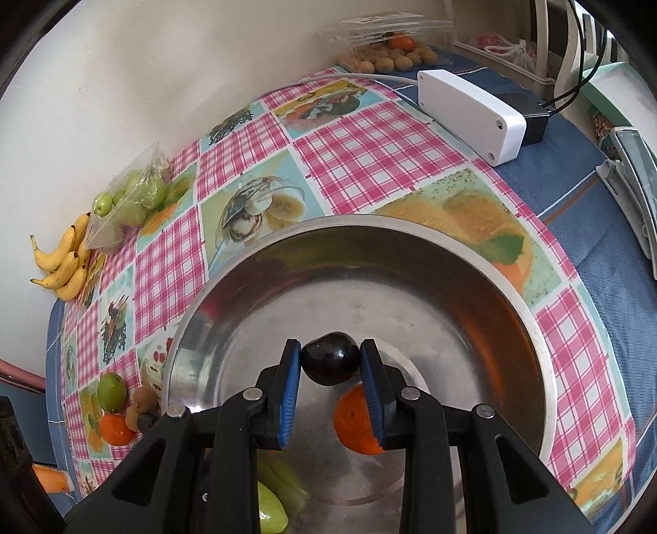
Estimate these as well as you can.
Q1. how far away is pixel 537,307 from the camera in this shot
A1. 11.6 centimetres.

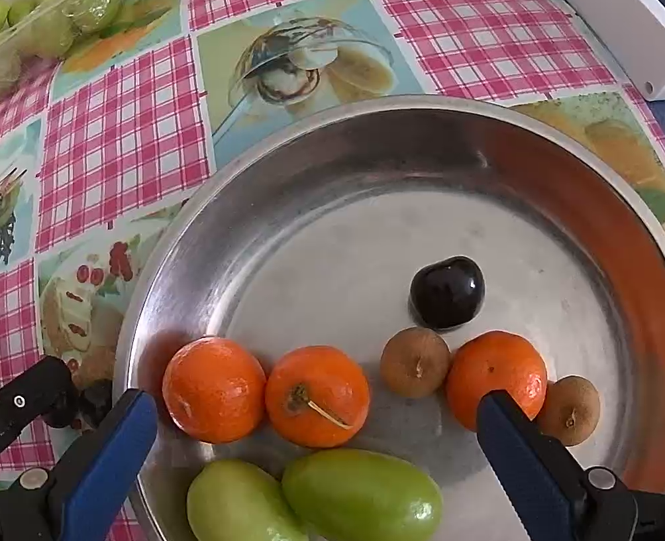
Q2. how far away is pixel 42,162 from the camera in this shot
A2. 21.9 centimetres.

